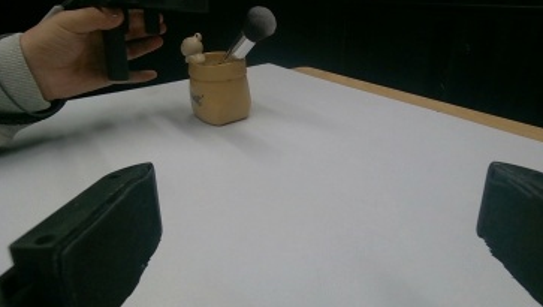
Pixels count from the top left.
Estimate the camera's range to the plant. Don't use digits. Can't see any plant.
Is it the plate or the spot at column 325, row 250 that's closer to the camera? Not in view.
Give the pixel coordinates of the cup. column 220, row 93
